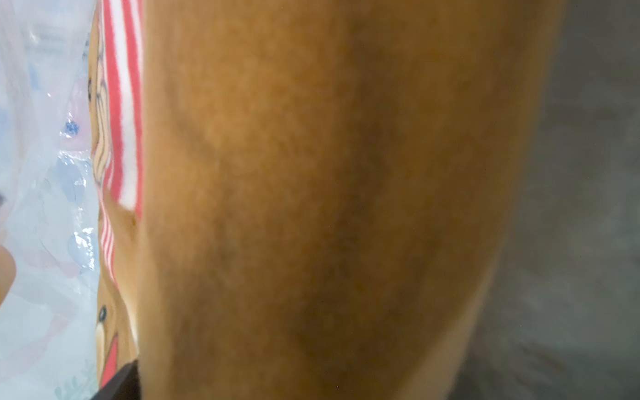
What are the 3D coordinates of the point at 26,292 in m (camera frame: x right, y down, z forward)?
(-0.477, 0.140, 0.428)

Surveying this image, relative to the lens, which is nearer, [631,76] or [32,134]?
[631,76]

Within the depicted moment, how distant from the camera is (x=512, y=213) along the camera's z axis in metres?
0.074

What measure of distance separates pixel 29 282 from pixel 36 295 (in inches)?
0.97

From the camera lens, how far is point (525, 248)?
73mm

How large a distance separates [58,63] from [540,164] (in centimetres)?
70.5

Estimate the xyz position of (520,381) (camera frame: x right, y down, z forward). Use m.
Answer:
(0.042, 0.037, 0.075)

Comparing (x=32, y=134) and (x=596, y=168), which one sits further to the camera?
(x=32, y=134)

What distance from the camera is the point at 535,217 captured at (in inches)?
2.80

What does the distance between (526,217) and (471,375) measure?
0.128ft

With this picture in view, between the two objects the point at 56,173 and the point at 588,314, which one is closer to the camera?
the point at 588,314

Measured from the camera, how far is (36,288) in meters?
0.437

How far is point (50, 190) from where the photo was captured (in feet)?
1.526

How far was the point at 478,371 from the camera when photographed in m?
0.082

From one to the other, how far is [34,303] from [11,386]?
12.0 centimetres

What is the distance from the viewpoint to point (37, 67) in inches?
18.60

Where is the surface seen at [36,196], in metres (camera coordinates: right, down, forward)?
(-0.481, -0.006, 0.451)

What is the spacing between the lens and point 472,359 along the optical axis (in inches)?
3.26

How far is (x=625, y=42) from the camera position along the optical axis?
60 millimetres

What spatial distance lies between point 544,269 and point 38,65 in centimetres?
71.4
